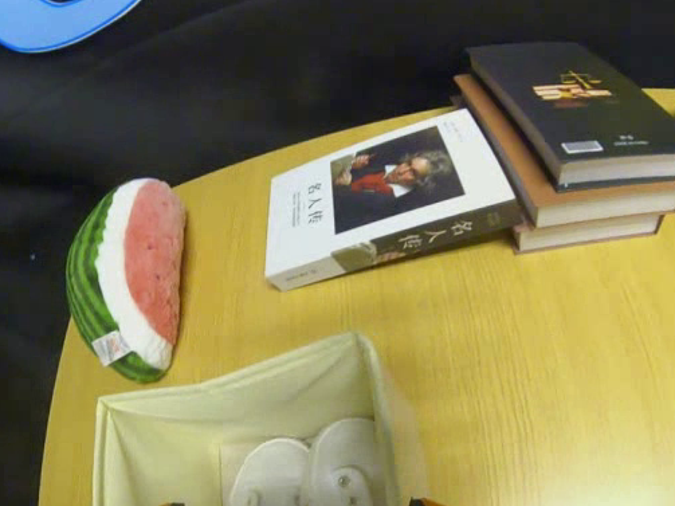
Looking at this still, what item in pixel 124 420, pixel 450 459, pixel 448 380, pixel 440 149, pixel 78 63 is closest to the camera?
pixel 124 420

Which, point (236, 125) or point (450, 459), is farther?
point (236, 125)

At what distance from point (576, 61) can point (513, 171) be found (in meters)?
0.229

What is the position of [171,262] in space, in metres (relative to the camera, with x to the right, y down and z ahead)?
(-0.197, 0.007, 0.502)

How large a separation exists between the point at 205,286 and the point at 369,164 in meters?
0.264

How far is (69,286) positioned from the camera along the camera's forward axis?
46.9cm

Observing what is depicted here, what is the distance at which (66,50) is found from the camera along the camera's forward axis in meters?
0.521

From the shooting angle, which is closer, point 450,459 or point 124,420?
point 124,420

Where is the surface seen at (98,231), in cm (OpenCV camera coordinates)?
(-28.4, -4.2, 47.9)

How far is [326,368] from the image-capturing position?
0.251 m

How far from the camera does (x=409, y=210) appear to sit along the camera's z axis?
42.1cm

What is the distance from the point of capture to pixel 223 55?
23.69 inches

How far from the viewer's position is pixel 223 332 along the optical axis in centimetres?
48.2

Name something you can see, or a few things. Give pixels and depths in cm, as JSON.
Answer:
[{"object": "wooden counter", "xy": [636, 379], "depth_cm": 30.6}, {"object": "open cream fabric storage box", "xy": [140, 446], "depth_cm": 27.5}, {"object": "white-covered book", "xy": [384, 197], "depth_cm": 44.9}]

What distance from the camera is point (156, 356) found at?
44.5cm

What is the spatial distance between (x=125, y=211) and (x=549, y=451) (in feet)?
1.762

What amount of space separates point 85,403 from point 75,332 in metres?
0.155

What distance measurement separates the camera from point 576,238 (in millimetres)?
400
